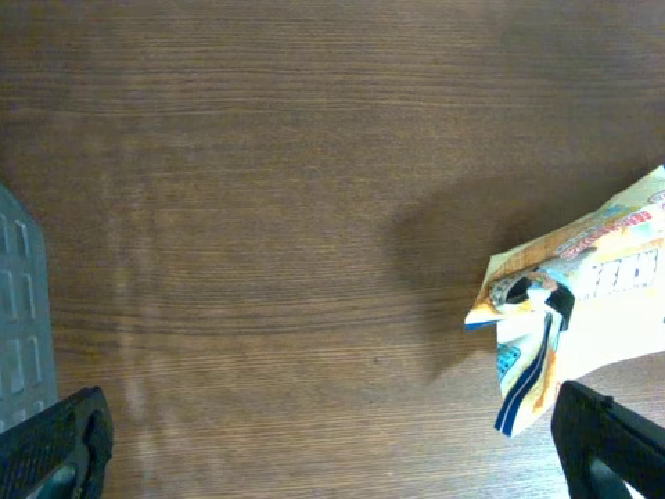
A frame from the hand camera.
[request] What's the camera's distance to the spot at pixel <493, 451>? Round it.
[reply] 32 centimetres
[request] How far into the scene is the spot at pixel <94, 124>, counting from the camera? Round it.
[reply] 33 centimetres
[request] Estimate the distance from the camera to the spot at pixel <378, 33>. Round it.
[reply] 35 centimetres
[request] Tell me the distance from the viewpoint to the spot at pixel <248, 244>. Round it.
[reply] 33 centimetres
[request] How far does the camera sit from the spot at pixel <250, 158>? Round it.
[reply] 33 centimetres
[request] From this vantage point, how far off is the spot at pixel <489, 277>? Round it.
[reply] 30 centimetres
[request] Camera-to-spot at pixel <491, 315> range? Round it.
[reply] 28 centimetres
